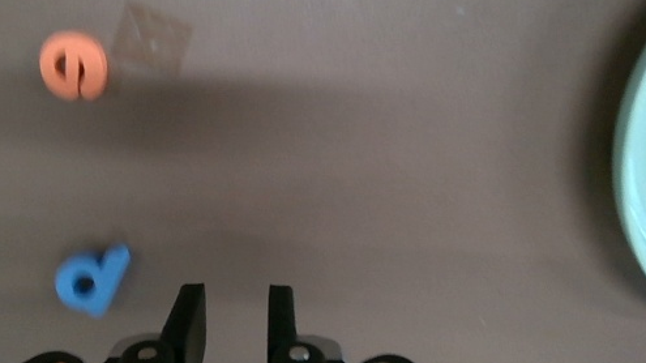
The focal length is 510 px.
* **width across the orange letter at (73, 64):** 27 mm
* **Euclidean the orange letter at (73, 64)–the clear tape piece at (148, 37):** 32 mm
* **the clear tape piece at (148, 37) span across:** 30 mm
